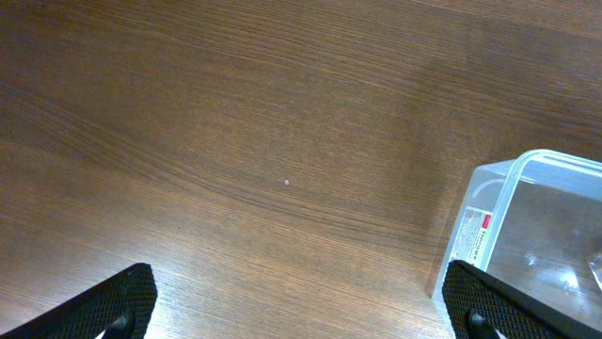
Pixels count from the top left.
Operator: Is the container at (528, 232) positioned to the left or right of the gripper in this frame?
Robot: right
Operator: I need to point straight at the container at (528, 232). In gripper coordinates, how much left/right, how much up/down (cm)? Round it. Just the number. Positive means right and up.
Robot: [24, -13]
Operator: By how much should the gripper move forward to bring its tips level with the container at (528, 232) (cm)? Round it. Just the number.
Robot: 19
